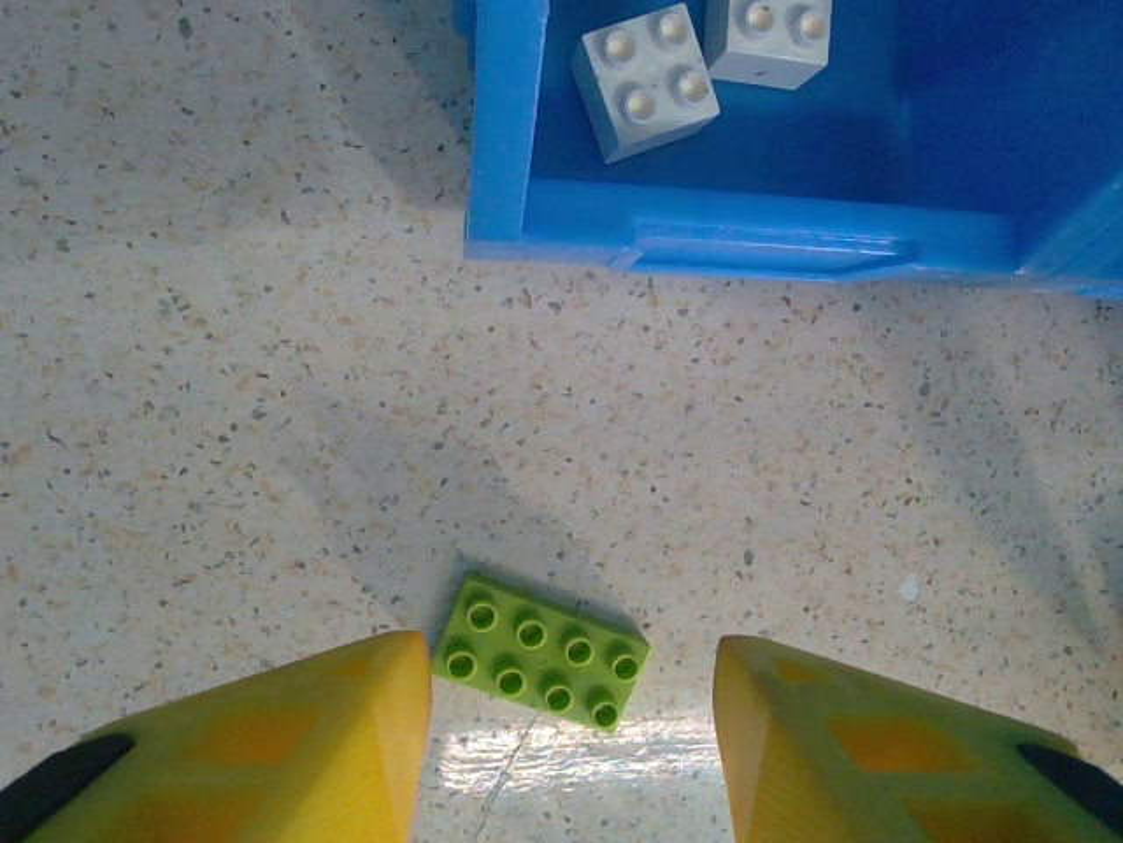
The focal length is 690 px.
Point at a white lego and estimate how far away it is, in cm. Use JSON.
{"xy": [641, 74], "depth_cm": 18.7}
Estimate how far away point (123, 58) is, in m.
0.187
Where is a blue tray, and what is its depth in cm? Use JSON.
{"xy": [950, 153], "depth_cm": 18.9}
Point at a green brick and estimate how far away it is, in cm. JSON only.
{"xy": [536, 654], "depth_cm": 21.0}
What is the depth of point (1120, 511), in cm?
25.4
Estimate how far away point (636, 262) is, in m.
0.183
